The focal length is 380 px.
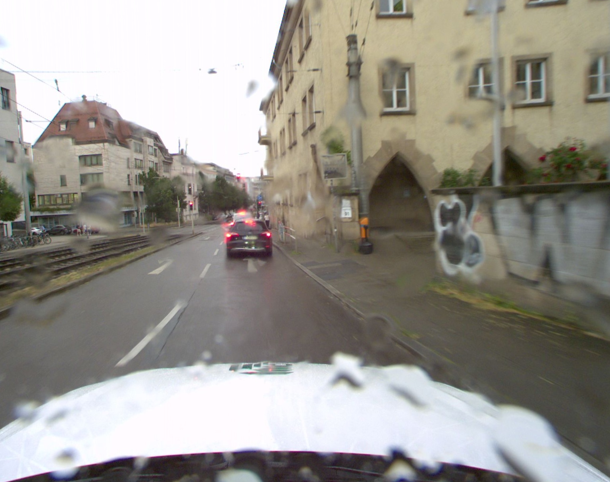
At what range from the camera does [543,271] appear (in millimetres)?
5270

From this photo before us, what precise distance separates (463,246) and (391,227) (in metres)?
13.2

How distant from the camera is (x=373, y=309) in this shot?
6321 mm

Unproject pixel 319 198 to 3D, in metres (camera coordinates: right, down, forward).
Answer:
(0.58, -2.07, 19.05)

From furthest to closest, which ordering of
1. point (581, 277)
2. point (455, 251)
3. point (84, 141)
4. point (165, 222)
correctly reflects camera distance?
point (165, 222), point (84, 141), point (455, 251), point (581, 277)

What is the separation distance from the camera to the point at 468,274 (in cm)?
682

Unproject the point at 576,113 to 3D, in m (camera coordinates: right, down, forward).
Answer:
(10.55, -5.02, 16.50)

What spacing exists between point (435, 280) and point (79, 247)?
2300 centimetres

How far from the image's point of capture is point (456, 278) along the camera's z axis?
279 inches

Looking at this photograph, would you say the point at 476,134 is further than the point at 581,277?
Yes

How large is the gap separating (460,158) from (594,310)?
13.2 metres

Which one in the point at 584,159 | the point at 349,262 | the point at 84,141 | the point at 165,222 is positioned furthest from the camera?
the point at 165,222

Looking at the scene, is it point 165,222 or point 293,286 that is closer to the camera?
point 293,286

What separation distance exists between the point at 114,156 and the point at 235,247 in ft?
194

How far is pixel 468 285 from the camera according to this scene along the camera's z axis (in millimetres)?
6831

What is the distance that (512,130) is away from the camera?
54.4 feet

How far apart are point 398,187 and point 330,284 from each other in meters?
12.4

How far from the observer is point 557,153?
16.5 metres

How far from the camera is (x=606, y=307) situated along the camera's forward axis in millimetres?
4463

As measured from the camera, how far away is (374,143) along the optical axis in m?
16.0

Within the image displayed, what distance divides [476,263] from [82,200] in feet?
226

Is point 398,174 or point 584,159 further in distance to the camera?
point 398,174

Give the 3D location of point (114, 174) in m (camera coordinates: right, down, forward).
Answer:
(-33.18, -11.31, 62.61)
